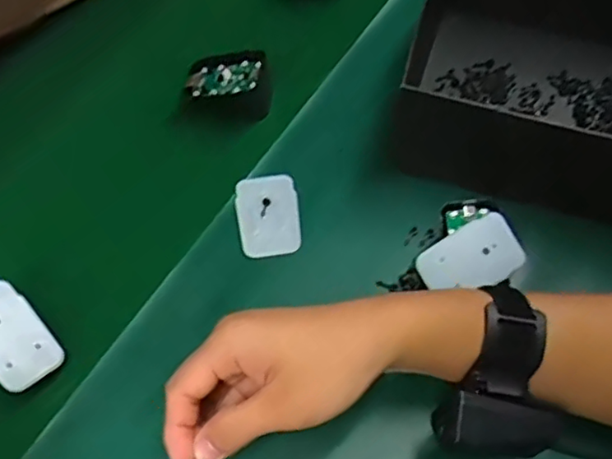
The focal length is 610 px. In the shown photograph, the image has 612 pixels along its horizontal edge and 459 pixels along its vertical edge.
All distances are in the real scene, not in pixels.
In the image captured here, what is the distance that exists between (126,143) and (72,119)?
58 millimetres

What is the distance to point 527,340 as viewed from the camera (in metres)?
0.328

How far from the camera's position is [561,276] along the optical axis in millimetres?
510

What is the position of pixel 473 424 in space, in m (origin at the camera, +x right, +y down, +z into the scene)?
(0.091, 0.106, 0.316)

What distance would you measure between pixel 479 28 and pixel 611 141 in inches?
7.96

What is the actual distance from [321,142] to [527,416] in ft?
0.873

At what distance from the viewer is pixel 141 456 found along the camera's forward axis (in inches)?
15.24

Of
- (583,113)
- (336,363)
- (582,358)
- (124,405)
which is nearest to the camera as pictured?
(336,363)

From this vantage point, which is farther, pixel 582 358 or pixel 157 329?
pixel 157 329

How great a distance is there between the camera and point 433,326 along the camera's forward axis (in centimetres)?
32.3

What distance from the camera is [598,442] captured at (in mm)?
354

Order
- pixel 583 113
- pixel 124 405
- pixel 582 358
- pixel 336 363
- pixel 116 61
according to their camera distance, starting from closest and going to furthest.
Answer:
pixel 336 363, pixel 582 358, pixel 124 405, pixel 583 113, pixel 116 61

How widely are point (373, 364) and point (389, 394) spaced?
0.090 m

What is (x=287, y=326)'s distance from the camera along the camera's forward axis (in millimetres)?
321

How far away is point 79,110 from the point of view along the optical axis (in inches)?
26.81

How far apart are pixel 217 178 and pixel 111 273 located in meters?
0.167

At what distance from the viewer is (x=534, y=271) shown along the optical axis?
1.691 feet

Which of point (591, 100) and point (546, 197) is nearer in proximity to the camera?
point (546, 197)

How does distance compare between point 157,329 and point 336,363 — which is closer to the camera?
point 336,363

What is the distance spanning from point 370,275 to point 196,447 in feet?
0.606

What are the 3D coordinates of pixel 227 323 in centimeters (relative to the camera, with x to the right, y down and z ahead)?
(-4.1, 5.2, 32.7)

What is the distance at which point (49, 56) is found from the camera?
26.27 inches

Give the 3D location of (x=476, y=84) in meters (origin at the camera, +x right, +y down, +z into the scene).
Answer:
(0.145, -0.118, 0.534)
